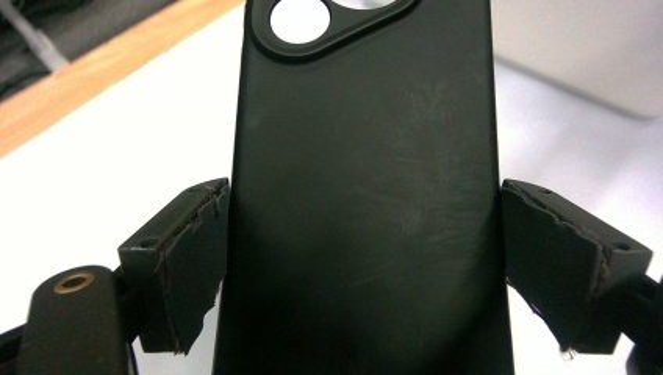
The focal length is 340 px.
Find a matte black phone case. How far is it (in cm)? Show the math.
Pixel: (365, 289)
Edge pixels: (233, 187), (498, 187)
Size in the image = 498 - 233 = 265 px
Real size: about 6.7 cm
Depth = focal length * real size / size in the image = 340 * 6.7 / 265 = 8.6 cm
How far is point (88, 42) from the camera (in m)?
1.366
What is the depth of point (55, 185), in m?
0.243
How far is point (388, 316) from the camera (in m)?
0.081
